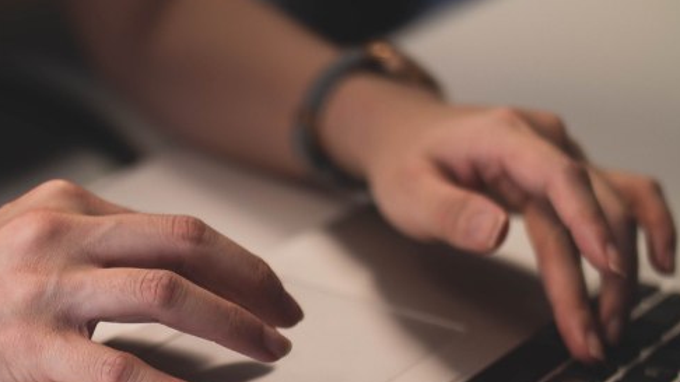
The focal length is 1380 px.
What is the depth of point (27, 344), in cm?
44.7
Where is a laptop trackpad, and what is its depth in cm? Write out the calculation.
Pixel: (316, 356)
Endpoints: (151, 364), (462, 333)
Apparent size = √((462 − 151)² + (364 − 333)²) = 313 px
Real size ≈ 11.0 cm
Distance = focal length × real size ÷ apparent size = 1380 × 11.0 ÷ 313 = 48.5 cm
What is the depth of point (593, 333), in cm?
48.1
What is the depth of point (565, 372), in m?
0.48
